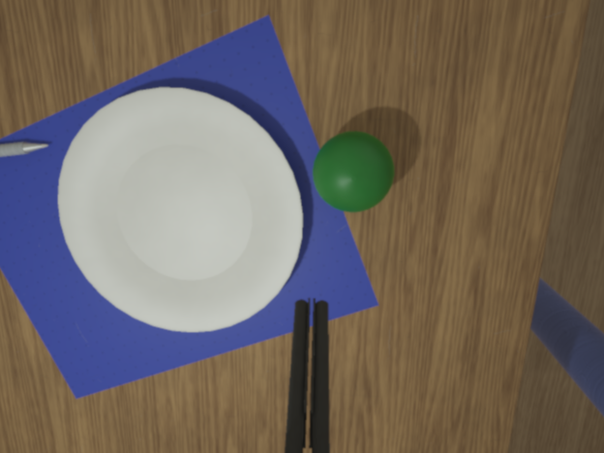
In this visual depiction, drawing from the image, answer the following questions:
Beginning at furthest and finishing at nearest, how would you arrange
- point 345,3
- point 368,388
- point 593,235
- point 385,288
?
point 593,235, point 368,388, point 385,288, point 345,3

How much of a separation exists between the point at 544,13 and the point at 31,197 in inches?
20.53

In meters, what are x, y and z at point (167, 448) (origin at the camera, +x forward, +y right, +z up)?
(0.524, -0.164, -0.271)

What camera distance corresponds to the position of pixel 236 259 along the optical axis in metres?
0.444

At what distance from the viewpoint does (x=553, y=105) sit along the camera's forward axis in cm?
37.9

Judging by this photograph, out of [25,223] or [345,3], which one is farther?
[25,223]

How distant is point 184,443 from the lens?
1.705ft

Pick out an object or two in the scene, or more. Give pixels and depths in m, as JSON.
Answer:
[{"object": "ball", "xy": [353, 171], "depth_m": 0.342}, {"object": "plate", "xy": [180, 209], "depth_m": 0.435}]

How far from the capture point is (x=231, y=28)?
389 millimetres

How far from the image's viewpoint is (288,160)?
41.5cm

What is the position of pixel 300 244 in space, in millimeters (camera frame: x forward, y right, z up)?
(437, -2, -18)

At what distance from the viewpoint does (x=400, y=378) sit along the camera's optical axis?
46.7 centimetres

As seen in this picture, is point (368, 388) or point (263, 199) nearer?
point (263, 199)

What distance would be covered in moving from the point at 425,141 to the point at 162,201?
0.265m

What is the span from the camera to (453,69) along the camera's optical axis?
14.94 inches

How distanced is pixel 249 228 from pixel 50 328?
26.9 centimetres

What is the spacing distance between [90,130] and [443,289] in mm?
380

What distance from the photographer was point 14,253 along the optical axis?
0.473 meters
